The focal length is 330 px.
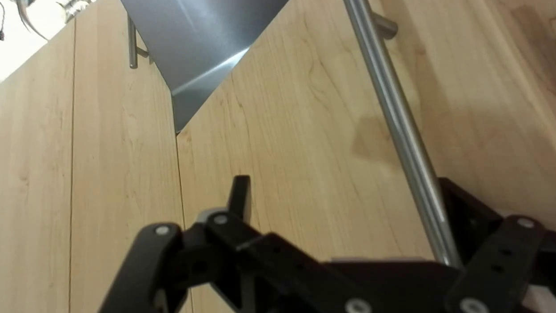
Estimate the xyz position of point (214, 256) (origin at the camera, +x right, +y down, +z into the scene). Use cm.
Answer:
(-2.2, 3.5, 11.3)

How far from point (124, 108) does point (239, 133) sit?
0.823 feet

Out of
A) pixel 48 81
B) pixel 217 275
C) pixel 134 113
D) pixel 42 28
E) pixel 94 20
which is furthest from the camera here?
pixel 42 28

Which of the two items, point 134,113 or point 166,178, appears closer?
point 166,178

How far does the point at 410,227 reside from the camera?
0.286 m

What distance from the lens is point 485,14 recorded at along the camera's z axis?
11.54 inches

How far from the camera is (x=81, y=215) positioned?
53.9cm

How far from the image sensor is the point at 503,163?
262 mm

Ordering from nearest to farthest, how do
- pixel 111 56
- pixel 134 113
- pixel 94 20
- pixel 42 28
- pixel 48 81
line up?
pixel 134 113
pixel 111 56
pixel 94 20
pixel 48 81
pixel 42 28

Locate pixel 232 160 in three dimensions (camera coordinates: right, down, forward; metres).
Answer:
(-0.057, 0.005, 0.403)

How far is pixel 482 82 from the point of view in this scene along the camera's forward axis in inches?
11.13

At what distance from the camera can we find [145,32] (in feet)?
1.334

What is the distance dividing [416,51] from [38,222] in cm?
67.8

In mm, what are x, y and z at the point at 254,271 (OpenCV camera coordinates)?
(-7, 32, 91)

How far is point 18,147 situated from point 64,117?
0.574 ft

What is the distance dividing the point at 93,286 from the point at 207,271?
47.1 centimetres

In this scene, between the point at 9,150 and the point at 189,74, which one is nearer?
the point at 189,74

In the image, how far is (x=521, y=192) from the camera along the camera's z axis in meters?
0.253

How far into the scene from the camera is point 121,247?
18.60 inches

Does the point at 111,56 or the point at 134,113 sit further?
the point at 111,56

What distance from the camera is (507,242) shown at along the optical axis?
9.6 centimetres

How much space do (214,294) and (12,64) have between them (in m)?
1.397

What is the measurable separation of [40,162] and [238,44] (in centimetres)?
50.1
